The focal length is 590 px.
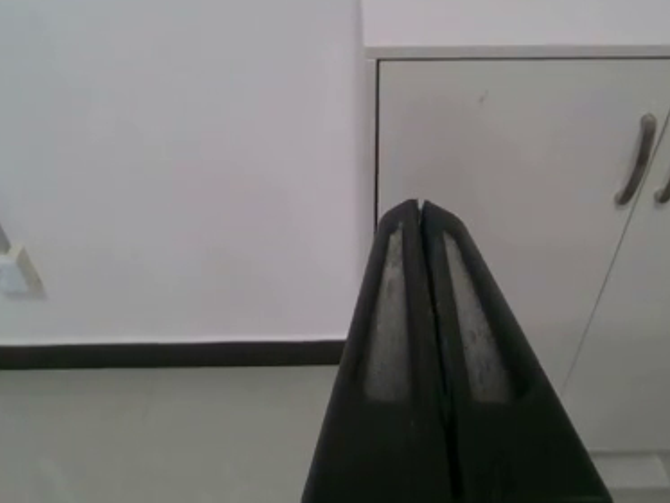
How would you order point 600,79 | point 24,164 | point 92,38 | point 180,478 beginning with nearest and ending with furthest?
point 600,79, point 92,38, point 24,164, point 180,478

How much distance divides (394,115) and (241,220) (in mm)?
494

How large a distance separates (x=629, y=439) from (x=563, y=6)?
2.158ft

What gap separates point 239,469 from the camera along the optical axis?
1023 millimetres

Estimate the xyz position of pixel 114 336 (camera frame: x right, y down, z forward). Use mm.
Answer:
(-405, 157, 1116)

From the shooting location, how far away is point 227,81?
76.6 centimetres

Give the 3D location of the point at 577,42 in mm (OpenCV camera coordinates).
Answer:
(184, -159, 435)

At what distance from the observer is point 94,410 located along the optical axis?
111.1 cm

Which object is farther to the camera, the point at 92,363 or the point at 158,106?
the point at 92,363

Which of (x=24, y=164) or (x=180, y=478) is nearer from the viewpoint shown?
(x=24, y=164)

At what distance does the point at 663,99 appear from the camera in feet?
1.53

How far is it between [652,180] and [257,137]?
19.88 inches

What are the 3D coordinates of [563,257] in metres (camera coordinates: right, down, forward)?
(0.232, 0.006, 0.587)

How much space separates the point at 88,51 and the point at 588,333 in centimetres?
69.3

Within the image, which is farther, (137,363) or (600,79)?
(137,363)

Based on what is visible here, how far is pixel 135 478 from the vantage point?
1.02m

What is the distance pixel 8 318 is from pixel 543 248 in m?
0.95

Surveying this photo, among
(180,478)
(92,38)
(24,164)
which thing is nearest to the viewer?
(92,38)

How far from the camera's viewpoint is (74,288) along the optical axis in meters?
1.03

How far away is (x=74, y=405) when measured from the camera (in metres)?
1.12

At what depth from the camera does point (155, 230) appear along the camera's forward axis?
0.94 m

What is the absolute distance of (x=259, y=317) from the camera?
1.08 m

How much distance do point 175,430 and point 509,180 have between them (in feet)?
2.65
